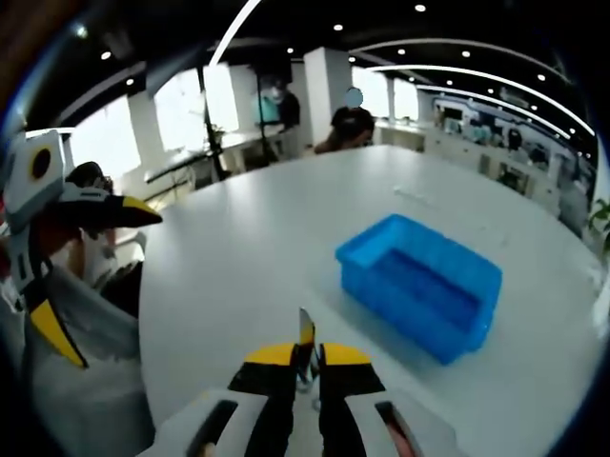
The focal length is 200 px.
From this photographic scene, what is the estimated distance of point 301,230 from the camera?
1.114ft

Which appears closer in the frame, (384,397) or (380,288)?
(384,397)

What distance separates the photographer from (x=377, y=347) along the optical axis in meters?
0.167

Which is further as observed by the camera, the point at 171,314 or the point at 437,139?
the point at 437,139

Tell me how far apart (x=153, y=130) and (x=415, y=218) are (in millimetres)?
4485

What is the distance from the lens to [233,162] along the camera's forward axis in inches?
105.44

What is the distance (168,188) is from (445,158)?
190.13 inches

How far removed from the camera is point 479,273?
171 mm

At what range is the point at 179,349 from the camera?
17.0cm

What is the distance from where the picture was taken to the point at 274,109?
1430 millimetres

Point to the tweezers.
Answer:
(306, 328)

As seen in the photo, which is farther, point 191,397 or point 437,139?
point 437,139

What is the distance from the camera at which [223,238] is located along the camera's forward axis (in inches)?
13.47

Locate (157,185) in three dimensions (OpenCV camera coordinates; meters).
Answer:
(-3.094, -1.205, 3.215)

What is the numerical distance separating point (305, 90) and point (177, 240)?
4.555 meters

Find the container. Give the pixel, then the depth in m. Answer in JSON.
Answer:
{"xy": [418, 284], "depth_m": 0.219}

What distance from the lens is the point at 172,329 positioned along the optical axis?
191 millimetres

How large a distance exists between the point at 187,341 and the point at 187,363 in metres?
0.028

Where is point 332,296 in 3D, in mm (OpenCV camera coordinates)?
(28, 61, 225)
